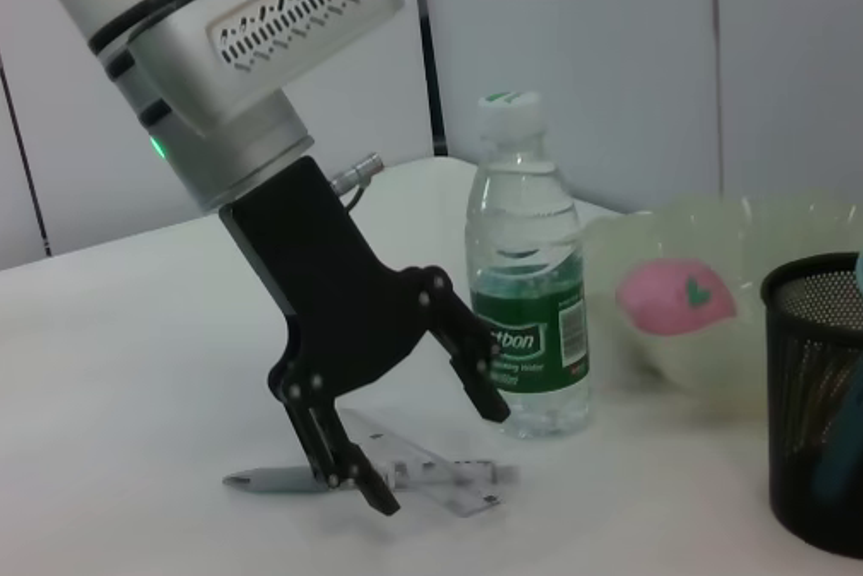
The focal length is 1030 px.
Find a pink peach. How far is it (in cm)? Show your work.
Pixel: (669, 298)
Edge pixels: (628, 313), (722, 278)
Size in pixels = sqrt((722 - 628)^2 + (313 - 278)^2) = 100 px
Actual size: about 5.9 cm
Distance = focal length * actual size / size in pixels = 1030 * 5.9 / 100 = 60.8 cm
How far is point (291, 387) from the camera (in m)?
0.437
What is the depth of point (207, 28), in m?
0.378
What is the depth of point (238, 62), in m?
0.381
